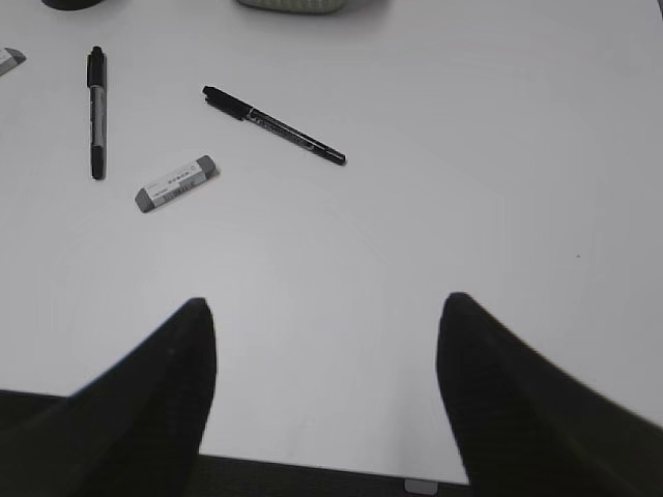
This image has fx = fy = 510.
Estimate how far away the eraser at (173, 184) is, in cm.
38.5
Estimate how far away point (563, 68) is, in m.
0.455
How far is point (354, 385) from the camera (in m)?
0.327
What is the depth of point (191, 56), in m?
0.462
